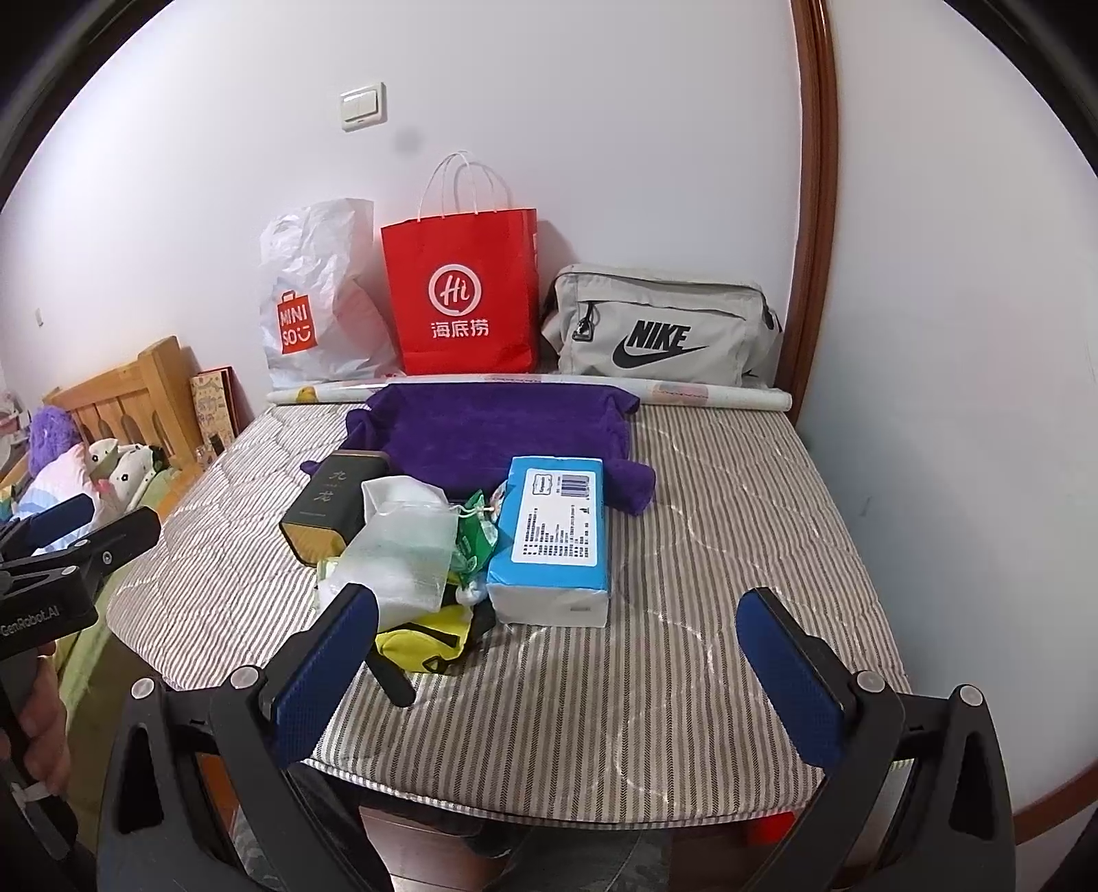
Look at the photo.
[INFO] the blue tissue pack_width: 85 mm.
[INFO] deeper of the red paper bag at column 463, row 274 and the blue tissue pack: The red paper bag.
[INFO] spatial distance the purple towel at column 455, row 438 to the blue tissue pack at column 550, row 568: 296 mm.
